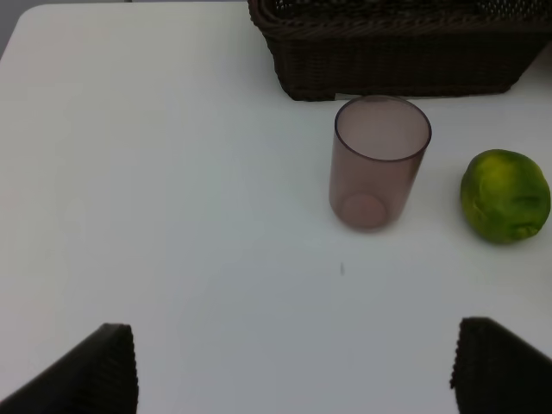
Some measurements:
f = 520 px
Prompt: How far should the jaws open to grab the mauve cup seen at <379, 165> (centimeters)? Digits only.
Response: 6.4

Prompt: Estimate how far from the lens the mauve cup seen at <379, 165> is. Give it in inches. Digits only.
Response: 14.1

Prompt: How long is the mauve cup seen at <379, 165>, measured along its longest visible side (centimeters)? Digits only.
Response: 10.7

